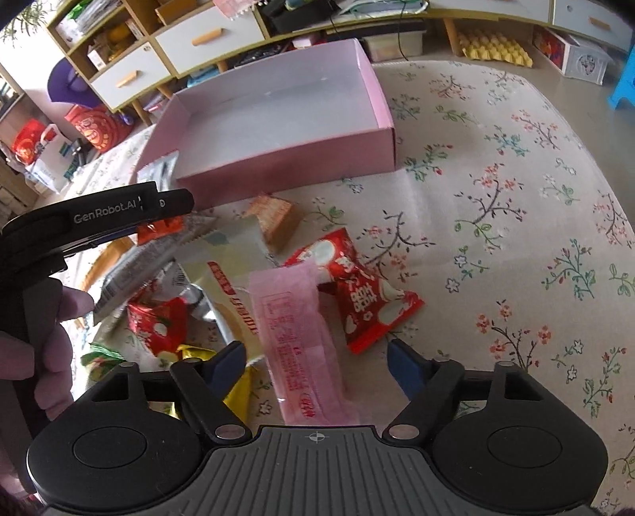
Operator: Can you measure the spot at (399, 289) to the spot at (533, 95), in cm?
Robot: ~28.9 cm
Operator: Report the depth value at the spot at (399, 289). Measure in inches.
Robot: It's roughly 7.1 in from the lens.
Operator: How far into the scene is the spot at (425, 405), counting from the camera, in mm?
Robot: 66 mm, roughly.
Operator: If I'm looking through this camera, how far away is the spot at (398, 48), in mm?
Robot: I'd say 769 mm.
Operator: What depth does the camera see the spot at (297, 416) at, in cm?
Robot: Somewhere near 14.3 cm.
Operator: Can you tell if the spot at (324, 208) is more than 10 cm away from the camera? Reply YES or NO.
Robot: YES
